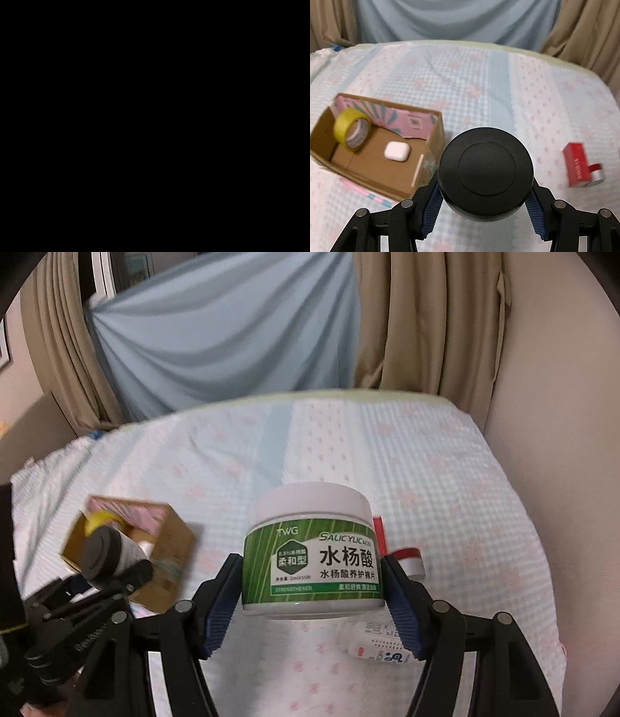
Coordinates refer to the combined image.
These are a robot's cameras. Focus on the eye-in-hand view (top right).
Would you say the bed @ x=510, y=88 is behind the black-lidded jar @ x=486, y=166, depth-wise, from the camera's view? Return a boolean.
True

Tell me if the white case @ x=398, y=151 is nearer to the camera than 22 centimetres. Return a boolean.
False

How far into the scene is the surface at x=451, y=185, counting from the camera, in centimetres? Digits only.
8.6

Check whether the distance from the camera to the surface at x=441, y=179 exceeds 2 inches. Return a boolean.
True

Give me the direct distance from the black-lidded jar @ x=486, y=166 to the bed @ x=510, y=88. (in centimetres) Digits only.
41.8

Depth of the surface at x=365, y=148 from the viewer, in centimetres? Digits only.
32.9

